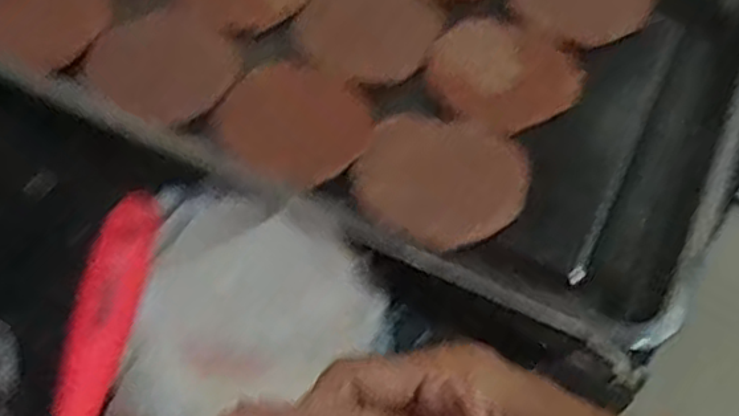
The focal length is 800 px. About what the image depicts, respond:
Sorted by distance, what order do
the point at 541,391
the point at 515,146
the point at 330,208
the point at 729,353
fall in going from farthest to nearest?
1. the point at 729,353
2. the point at 515,146
3. the point at 330,208
4. the point at 541,391

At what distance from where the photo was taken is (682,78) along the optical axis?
2.122 ft

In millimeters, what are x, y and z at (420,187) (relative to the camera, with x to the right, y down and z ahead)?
(34, -14, 539)

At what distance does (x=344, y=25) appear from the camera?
634 mm

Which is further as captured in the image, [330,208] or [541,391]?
[330,208]

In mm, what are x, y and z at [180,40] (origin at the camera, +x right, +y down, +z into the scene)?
(-148, -132, 617)

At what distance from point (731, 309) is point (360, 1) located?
144.2 cm

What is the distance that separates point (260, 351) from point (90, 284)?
0.611 ft

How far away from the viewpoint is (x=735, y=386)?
1.844 meters

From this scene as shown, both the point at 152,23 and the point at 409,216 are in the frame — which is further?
the point at 152,23

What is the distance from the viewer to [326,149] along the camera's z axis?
0.565m

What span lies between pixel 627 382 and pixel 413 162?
19.4 cm

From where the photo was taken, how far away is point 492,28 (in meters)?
0.624

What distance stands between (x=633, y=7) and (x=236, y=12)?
0.319m

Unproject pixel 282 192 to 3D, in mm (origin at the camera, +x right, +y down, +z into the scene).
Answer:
(-55, -10, 504)

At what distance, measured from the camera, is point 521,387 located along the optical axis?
10.10 inches

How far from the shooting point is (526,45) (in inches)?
24.49

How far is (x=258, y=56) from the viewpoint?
24.70 inches

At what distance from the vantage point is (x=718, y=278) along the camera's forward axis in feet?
5.798

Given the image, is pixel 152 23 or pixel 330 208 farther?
pixel 152 23

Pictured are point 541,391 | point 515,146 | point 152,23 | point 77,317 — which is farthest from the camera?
point 152,23

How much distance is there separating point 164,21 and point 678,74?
1.345ft

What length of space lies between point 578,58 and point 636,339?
262 mm
